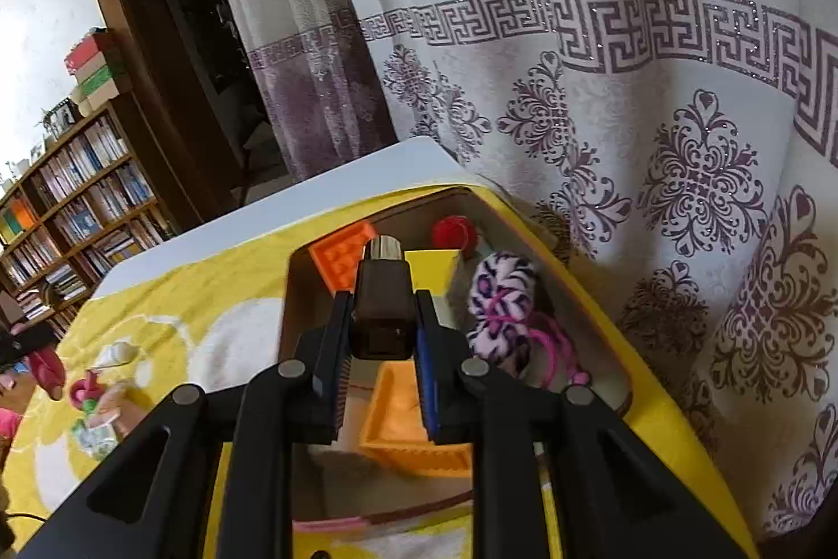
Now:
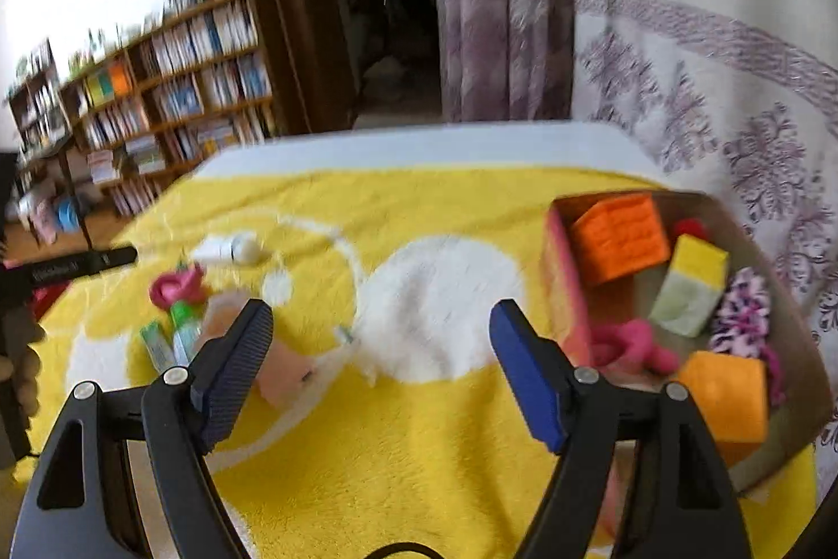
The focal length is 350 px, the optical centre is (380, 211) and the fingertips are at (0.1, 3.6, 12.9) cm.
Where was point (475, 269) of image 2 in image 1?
[265, 323]
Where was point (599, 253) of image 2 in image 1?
[328, 287]
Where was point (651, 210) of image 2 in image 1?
[372, 233]
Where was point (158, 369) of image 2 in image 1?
[85, 451]
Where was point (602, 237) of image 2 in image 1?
[323, 275]
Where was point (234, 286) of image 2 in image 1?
[120, 379]
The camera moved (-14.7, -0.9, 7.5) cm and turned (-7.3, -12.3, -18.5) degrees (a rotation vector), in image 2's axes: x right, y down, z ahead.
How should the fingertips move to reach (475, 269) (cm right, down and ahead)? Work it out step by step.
Same point in image 1: (265, 323)
Lens distortion: too large to triangulate
Depth ≈ 28.3 cm
Right of the camera ≈ 8.0 cm
Down from the camera ≈ 4.8 cm
From the fingertips = (right, down, depth) − fingertips = (8.0, 4.8, 28.3) − (0.1, 3.6, 12.9) = (7.9, 1.2, 15.4) cm
If I closed now, would that point be between the fingertips? no
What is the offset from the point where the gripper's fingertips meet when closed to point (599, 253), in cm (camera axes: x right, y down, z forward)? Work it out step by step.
Same point in image 1: (328, 287)
Lens distortion: too large to triangulate
Depth ≈ 21.0 cm
Right of the camera ≈ 15.4 cm
Down from the camera ≈ 2.9 cm
From the fingertips = (right, down, depth) − fingertips = (15.4, 2.9, 21.0) − (0.1, 3.6, 12.9) = (15.3, -0.7, 8.1) cm
If I closed now, would that point be between the fingertips? no
